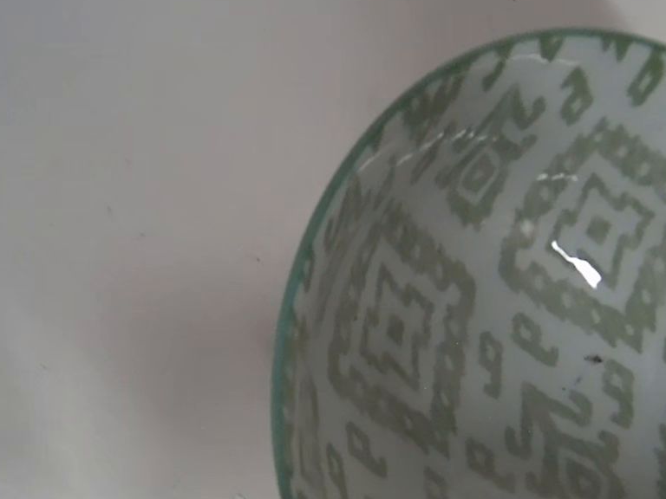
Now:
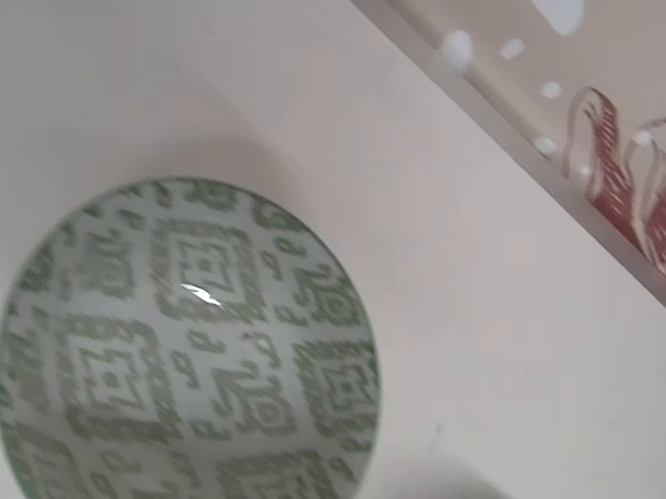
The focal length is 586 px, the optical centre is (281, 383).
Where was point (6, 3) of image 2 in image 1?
out of view
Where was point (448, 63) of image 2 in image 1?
out of view
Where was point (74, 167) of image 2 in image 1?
out of view
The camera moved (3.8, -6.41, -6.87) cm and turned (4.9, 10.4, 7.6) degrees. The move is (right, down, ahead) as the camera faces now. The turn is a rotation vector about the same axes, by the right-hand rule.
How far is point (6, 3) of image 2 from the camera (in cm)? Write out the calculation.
Same point in image 1: out of view, so can't triangulate
Estimated depth ≈ 22.2 cm
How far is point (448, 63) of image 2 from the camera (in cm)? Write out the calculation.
Same point in image 1: out of view, so can't triangulate
Estimated depth ≈ 32.9 cm
